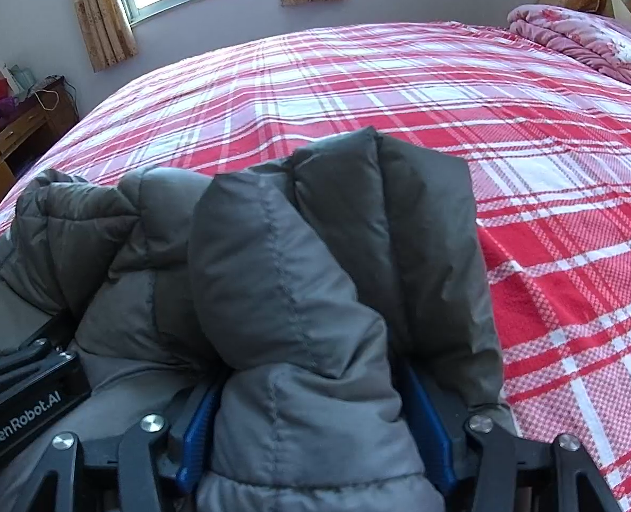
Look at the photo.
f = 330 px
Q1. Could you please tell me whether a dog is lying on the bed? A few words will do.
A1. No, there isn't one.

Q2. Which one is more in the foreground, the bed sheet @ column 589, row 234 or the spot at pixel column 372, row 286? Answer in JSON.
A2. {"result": "spot at pixel column 372, row 286"}

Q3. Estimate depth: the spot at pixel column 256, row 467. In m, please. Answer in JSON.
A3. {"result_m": 0.064}

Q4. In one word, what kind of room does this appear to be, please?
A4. Bedroom

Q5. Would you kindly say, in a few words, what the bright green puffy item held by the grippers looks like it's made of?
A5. It's grey, not green; quilted, padded fabric.

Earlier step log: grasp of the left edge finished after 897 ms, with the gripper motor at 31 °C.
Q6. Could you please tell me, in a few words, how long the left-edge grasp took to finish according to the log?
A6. 897 ms

